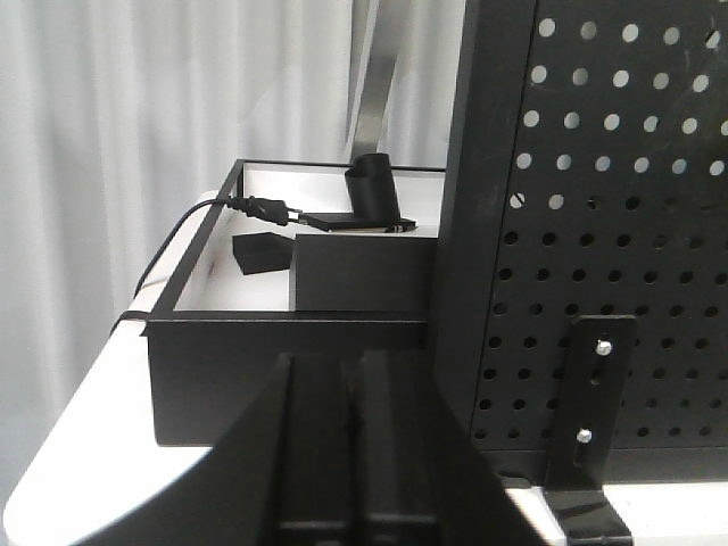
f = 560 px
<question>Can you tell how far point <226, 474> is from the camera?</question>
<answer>Maybe 7.0 cm.</answer>
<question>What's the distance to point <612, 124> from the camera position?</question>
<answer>Roughly 21.4 cm from the viewpoint.</answer>
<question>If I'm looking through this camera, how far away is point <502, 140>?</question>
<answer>21.2 cm.</answer>
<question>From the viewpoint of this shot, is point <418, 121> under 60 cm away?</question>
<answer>No.</answer>
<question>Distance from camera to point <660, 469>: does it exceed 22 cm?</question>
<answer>Yes.</answer>
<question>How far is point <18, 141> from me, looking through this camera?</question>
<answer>Point <18, 141> sits about 87.9 cm away.</answer>
